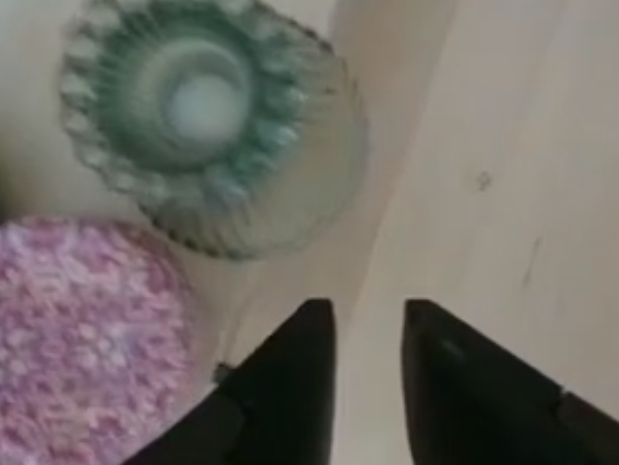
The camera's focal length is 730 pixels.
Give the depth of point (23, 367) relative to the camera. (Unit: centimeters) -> 16.5 centimeters
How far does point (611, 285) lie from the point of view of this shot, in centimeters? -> 34.8 centimeters
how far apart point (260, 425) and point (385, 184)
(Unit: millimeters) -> 288 millimeters
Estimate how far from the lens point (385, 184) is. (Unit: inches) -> 13.7 inches
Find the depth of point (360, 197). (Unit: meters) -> 0.349 meters
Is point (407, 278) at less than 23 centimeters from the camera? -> no
